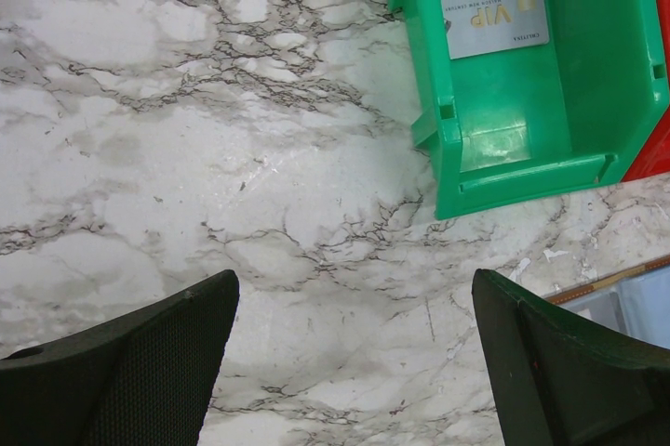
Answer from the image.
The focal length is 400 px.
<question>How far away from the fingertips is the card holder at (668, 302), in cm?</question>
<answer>25.7 cm.</answer>
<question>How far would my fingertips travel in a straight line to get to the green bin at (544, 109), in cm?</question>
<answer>20.3 cm.</answer>
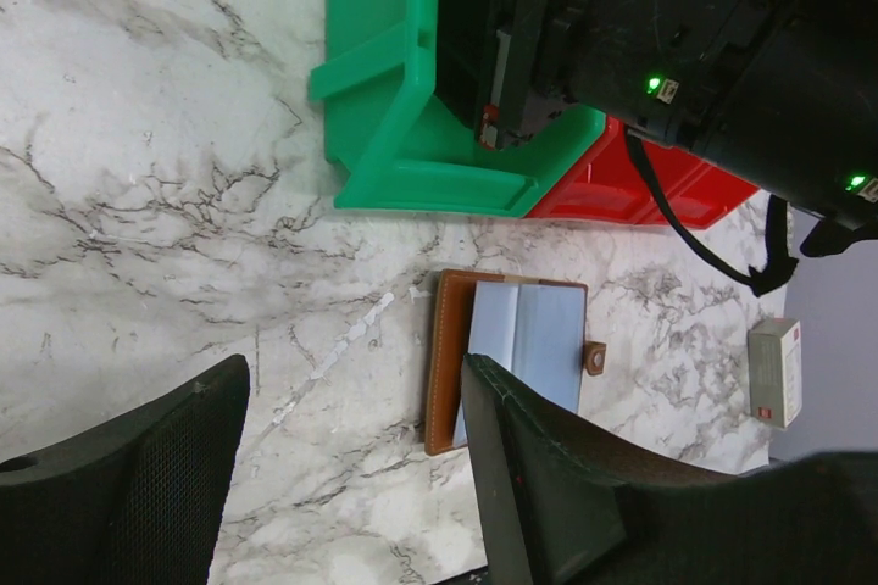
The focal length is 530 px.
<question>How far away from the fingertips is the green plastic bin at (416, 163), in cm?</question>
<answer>11.3 cm.</answer>
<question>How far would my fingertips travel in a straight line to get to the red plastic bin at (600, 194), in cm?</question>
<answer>22.9 cm.</answer>
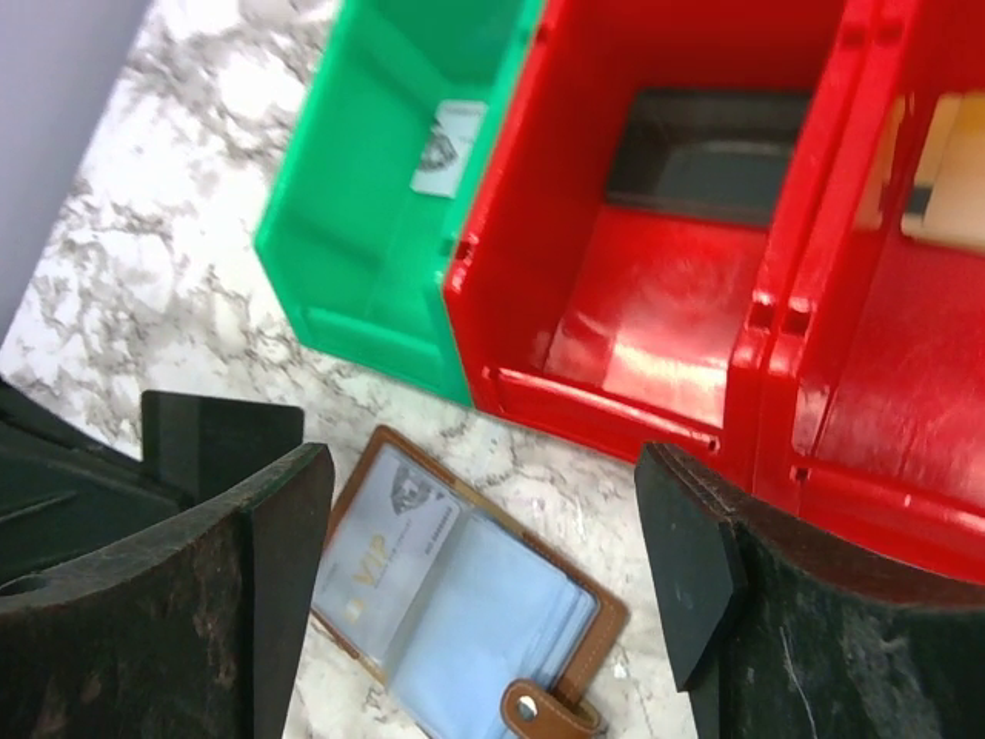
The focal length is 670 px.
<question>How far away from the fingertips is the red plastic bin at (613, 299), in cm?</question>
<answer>16.8 cm.</answer>
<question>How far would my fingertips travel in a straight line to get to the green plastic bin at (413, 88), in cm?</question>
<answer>27.3 cm.</answer>
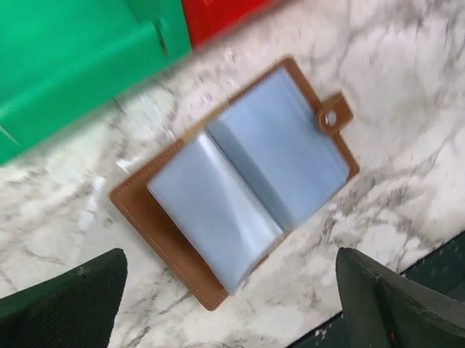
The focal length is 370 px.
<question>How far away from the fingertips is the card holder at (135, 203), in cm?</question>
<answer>10.6 cm.</answer>
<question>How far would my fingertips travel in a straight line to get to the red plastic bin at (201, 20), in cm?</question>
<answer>13.7 cm.</answer>
